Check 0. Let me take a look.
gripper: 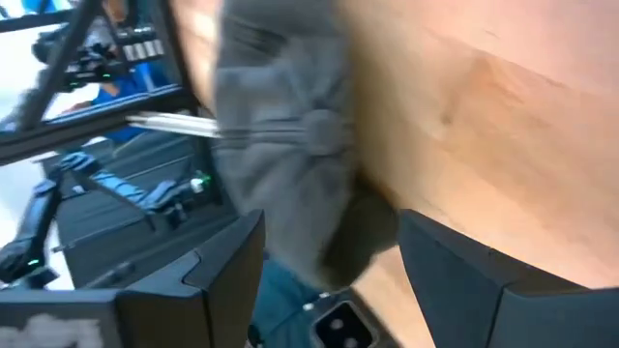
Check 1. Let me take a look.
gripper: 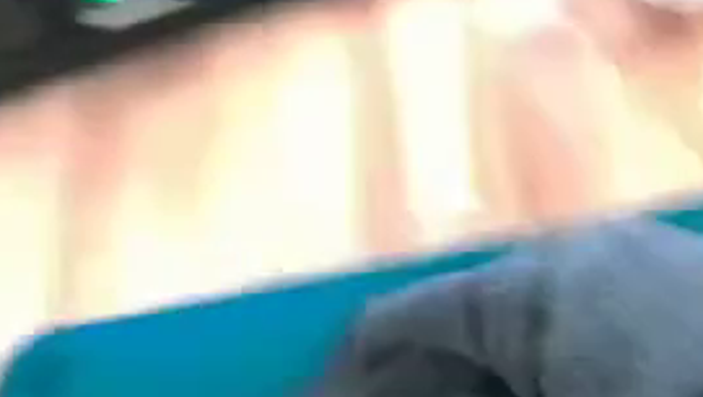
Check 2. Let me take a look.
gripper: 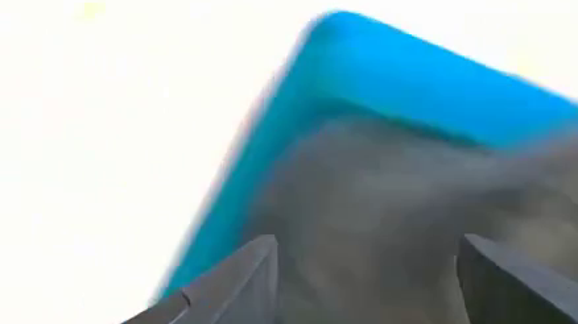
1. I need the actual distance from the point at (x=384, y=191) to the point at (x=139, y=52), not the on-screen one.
Approximately 0.177 m.
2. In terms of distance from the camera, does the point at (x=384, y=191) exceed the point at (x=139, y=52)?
No.
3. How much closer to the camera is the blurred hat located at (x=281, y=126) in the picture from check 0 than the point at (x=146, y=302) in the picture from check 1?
0.171 m.
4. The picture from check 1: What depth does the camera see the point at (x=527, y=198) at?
Approximately 0.308 m.
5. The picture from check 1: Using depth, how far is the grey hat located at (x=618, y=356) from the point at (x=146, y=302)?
Approximately 0.283 m.
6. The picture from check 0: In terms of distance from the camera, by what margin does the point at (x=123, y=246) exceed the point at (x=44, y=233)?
Approximately 1.915 m.
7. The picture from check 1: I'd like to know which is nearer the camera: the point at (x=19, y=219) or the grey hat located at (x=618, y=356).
The grey hat located at (x=618, y=356).
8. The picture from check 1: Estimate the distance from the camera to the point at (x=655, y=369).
Approximately 0.091 m.
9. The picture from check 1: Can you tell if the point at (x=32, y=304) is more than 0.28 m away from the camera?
Yes.
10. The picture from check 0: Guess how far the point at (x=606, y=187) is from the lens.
Approximately 0.094 m.
